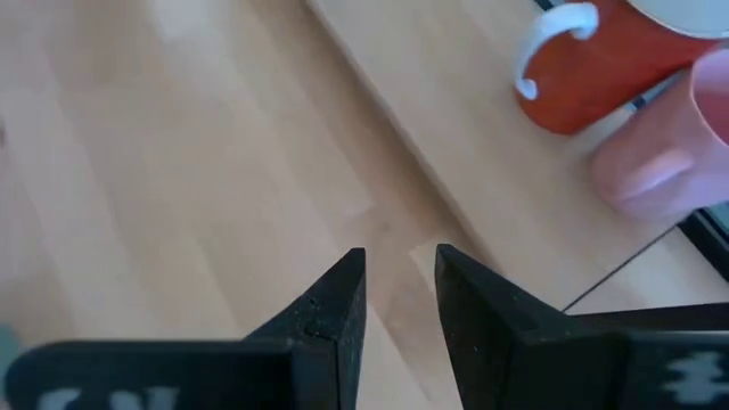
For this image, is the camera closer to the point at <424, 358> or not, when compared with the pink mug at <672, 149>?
No.
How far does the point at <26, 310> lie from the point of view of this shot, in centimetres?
Maybe 25.5cm.
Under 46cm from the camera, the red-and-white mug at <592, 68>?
Yes.
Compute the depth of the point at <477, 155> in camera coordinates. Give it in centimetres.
29.5cm or so.
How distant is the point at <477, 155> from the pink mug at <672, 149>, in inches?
Somewhere around 4.8in.
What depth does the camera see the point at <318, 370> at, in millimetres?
That's 45mm.
